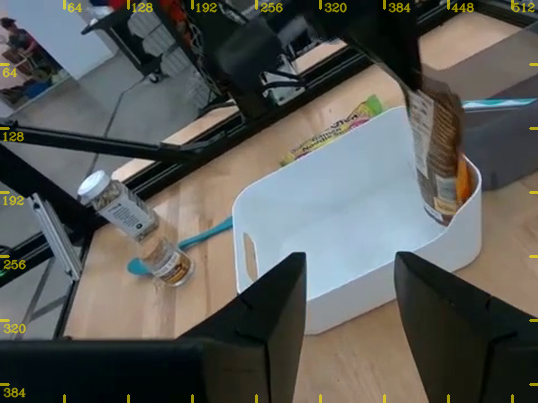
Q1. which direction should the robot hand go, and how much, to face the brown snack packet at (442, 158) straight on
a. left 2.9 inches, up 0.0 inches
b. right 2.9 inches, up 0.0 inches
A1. b.

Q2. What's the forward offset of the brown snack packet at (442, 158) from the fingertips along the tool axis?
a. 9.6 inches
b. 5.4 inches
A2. b.

